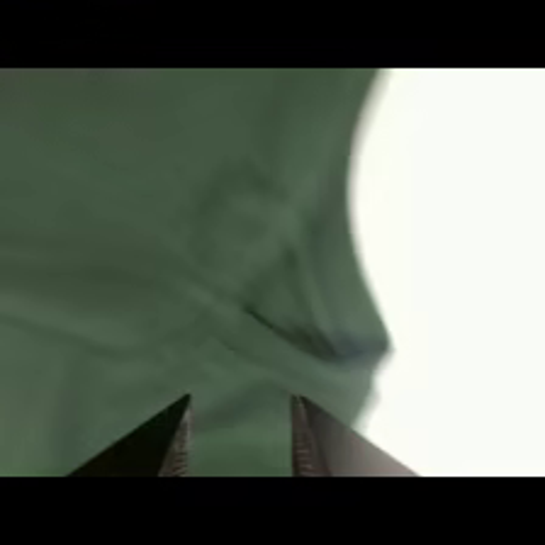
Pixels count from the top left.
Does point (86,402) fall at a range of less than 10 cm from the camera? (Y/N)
N
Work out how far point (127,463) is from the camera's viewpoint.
13.7 cm
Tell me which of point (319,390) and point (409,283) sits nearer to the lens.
point (409,283)
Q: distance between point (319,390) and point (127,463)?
17.1 cm
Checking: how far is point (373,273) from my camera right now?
25.2 cm
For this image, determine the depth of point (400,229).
23.9 cm
